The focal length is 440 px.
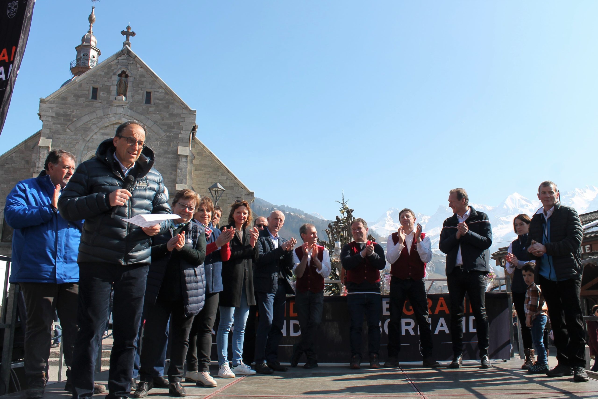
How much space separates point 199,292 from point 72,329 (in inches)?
44.3

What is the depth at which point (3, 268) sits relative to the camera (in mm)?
4590

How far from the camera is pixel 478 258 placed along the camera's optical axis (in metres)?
5.61

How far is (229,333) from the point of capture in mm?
6566

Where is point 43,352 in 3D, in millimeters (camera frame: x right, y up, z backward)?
(-2164, -1294, -3758)

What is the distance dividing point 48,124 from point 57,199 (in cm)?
2103

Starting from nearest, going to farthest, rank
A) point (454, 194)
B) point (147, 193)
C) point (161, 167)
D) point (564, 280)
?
point (147, 193) < point (564, 280) < point (454, 194) < point (161, 167)

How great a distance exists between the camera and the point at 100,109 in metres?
22.8

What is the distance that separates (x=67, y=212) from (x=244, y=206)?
2621 millimetres

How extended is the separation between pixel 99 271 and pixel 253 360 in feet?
11.2

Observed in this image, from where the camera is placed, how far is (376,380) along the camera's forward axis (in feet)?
15.2

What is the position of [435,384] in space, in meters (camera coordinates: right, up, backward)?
(1.32, -1.80, -4.31)

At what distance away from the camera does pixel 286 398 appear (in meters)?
3.74

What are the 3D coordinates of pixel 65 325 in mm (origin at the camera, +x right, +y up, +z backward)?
(-2059, -1117, -3928)

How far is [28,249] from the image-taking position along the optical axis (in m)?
3.87

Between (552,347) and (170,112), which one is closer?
(552,347)

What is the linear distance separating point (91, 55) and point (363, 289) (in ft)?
205

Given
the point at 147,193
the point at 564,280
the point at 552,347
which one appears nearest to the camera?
the point at 147,193

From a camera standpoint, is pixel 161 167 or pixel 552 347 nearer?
pixel 552 347

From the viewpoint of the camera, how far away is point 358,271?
602cm

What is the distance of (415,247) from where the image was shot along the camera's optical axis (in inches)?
236

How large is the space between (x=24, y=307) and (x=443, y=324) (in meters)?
5.25
